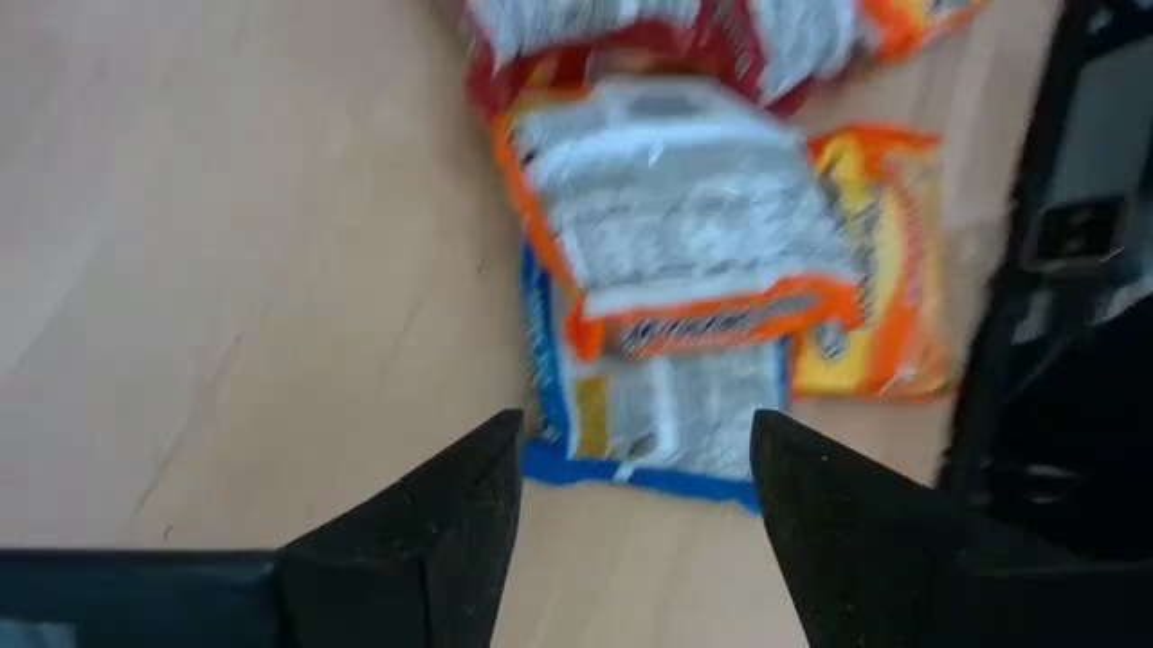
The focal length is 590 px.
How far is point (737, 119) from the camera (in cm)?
22.1
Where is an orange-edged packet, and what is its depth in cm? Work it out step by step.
Position in the image: (883, 360)
Endpoints: (874, 126), (874, 396)
Size in pixels = 396 − 126 = 270 px
Real size ≈ 13.0 cm
Distance = focal length × real size / size in pixels = 590 × 13.0 / 270 = 28.4 cm
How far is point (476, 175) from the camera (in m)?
0.227
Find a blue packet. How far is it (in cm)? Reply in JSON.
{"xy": [645, 420], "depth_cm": 21.0}
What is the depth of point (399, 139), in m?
0.217
